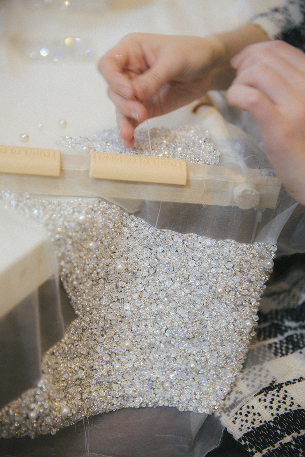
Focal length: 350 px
Can you tell how far the sparkling crystal cluster @ (160, 143) is from the camera?
0.310 metres from the camera.
What's the biggest dimension of the sparkling crystal cluster @ (160, 143)?
It measures roughly 0.140 metres.
